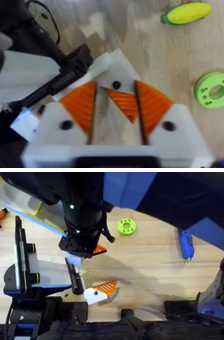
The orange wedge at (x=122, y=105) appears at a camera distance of 21.6 centimetres.
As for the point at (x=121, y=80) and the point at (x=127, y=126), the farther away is the point at (x=127, y=126).
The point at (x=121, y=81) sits 19.4 centimetres from the camera.
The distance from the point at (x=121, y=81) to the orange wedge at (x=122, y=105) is 3.7 centimetres.
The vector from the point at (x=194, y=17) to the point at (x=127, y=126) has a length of 29.5 centimetres.
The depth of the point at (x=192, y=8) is 30.1 centimetres.
